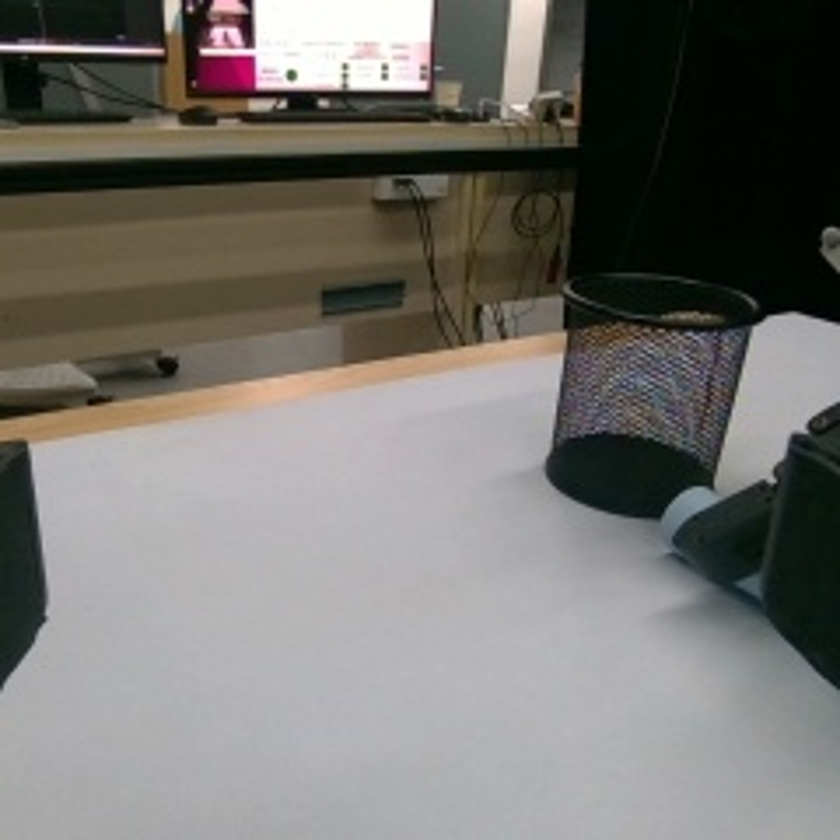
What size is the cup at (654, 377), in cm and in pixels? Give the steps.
True size ≈ 12.6 cm
Endpoints: (641, 517), (665, 276)
Size in the image = √((665 − 641)² + (517 − 276)²) = 242 px
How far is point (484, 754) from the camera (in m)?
0.23
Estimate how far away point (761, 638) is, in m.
0.28
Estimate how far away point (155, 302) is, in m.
1.51
